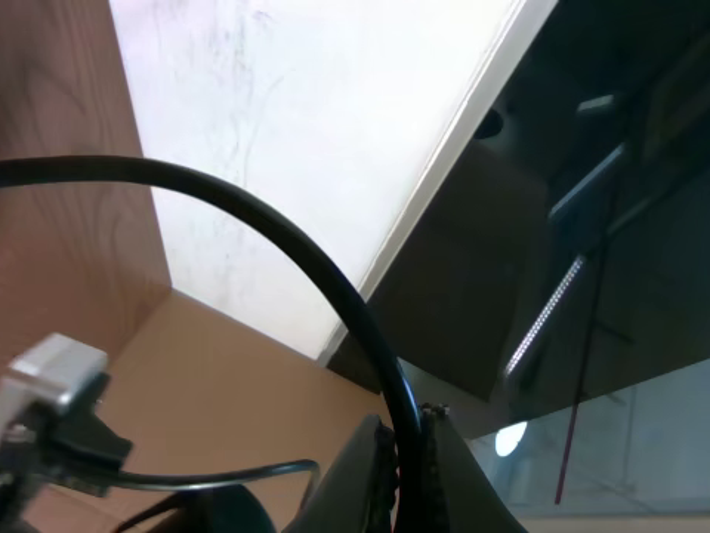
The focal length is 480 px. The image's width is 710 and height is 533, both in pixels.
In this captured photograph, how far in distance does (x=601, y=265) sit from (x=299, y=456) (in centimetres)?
69.7

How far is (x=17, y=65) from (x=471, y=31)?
0.388 metres

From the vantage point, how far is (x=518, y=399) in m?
0.974

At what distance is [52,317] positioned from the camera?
71.2 cm

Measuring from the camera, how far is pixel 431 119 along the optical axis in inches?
17.19

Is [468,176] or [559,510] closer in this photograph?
[468,176]

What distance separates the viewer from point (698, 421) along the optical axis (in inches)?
39.22

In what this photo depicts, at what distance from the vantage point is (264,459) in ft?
3.179

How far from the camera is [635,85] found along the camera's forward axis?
40.1 centimetres

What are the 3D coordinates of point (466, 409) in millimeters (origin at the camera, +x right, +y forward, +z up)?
(266, 1118, -339)

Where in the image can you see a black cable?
[301, 258]

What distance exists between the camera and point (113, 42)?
1.749ft

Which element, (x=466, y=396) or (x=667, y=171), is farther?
(x=466, y=396)

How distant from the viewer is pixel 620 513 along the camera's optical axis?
1.225 metres

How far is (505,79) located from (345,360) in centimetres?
75.8

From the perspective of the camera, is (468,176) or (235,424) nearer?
(468,176)

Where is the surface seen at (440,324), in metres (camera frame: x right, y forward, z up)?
(0.156, 0.863, -0.106)

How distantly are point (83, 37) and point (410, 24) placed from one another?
32.9 cm
